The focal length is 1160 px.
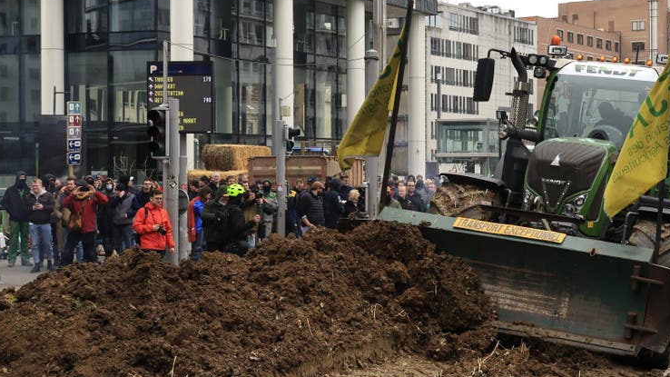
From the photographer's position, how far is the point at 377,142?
1163 cm

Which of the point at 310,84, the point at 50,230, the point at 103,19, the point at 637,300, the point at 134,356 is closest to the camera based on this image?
the point at 134,356

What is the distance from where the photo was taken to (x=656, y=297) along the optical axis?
9590mm

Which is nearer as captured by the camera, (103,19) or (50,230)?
(50,230)

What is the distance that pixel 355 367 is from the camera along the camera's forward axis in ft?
29.3

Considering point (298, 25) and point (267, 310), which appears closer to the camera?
point (267, 310)

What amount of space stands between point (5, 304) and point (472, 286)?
3.98m

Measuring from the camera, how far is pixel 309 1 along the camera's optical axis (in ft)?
177

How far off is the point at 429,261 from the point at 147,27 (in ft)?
123

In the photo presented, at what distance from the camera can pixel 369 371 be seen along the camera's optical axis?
8918 millimetres

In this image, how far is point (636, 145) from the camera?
9.51 meters

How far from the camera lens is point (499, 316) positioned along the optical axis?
10173 mm

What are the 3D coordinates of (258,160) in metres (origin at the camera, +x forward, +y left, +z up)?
(33.59, 2.22, 0.82)

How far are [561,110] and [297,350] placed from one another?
5.11 m

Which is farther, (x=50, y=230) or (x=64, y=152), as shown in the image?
(x=64, y=152)

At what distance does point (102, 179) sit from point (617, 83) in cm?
1278

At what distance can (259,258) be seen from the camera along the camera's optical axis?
10.2 meters

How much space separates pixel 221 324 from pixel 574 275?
3.22 metres

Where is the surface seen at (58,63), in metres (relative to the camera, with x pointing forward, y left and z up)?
(46.77, 11.11, 5.04)

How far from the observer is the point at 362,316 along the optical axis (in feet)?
31.2

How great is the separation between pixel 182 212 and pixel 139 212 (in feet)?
3.13

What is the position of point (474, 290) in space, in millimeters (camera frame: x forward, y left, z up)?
(10235, -1234, -899)

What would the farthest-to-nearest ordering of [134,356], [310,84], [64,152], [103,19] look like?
[310,84] → [103,19] → [64,152] → [134,356]
